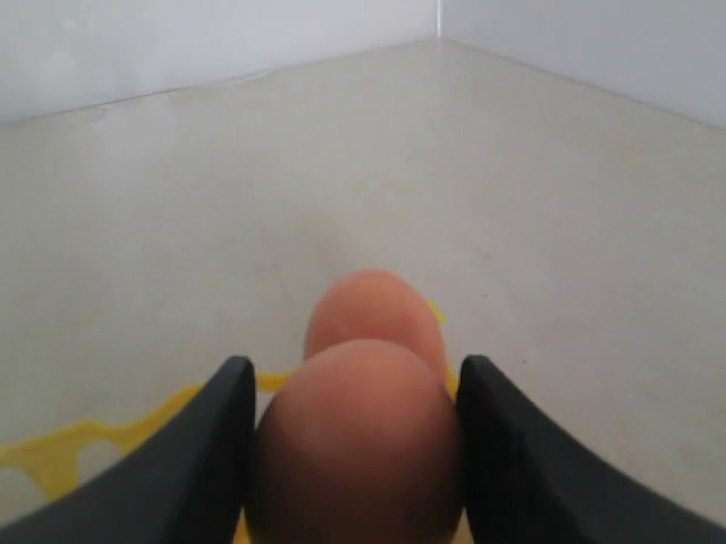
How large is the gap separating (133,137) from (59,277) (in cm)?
20.4

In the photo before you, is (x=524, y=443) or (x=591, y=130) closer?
(x=524, y=443)

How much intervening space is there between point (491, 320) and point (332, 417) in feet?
0.502

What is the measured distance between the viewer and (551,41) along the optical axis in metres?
0.524

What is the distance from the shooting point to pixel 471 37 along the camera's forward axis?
63.8cm

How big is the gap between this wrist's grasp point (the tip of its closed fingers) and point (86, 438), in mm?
140

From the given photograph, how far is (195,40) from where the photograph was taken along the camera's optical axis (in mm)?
583

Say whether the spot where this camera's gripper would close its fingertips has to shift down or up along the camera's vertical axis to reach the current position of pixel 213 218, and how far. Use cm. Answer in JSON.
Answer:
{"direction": "up", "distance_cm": 5.1}

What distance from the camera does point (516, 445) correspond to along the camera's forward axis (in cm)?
8.5

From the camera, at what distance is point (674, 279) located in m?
0.259

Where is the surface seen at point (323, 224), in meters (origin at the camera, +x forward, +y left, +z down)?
(0.326, 0.022, -0.014)

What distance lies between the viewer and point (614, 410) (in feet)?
0.656

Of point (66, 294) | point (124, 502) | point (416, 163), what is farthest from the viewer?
point (416, 163)

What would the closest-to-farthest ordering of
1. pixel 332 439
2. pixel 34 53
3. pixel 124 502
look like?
1. pixel 124 502
2. pixel 332 439
3. pixel 34 53

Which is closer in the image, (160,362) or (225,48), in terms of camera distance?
(160,362)

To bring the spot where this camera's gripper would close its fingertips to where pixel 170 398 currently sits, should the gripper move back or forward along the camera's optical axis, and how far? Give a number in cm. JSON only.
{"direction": "forward", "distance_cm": 10.2}

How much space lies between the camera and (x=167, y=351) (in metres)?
0.245

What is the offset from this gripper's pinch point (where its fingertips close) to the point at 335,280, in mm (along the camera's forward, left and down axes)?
(159, 13, -16)

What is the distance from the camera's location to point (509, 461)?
3.44 inches

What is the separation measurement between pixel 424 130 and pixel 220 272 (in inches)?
8.47

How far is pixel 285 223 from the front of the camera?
1.086 feet

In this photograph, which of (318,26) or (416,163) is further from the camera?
(318,26)

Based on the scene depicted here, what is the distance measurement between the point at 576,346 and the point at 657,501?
16.6 centimetres

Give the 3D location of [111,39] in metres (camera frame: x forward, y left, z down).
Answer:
(0.552, 0.244, -0.205)

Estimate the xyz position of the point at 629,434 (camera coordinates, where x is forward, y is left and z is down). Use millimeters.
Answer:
(191, -90, 63)

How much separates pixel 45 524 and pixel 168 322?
207 millimetres

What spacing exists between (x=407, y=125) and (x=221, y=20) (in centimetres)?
26.5
